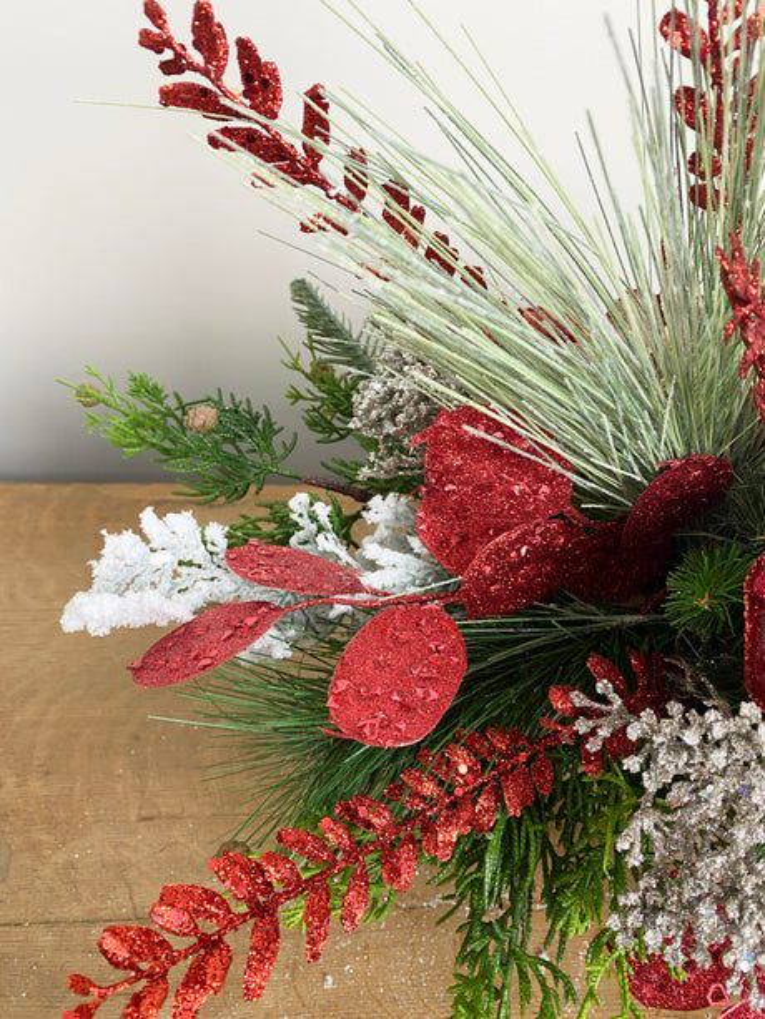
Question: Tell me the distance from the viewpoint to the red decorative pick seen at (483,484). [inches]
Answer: 23.9 in.

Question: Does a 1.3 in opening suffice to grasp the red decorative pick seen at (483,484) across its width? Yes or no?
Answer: No.

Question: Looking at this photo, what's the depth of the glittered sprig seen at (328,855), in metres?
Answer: 0.577 m.

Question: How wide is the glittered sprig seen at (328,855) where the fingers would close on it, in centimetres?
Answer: 4.7 cm.

